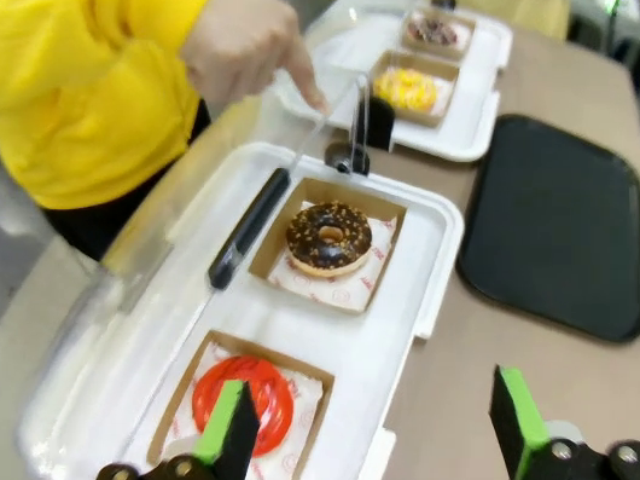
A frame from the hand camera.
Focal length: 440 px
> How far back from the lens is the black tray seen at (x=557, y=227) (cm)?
51.0 centimeters
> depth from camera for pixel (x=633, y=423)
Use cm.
35.9 centimeters
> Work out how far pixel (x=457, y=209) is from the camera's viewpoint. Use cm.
52.9 centimeters
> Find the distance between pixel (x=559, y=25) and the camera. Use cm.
118.9 centimeters
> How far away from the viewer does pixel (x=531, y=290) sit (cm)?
45.8 centimeters
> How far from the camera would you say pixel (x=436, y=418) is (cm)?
38.4 centimeters
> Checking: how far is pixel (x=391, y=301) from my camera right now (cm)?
45.4 centimeters
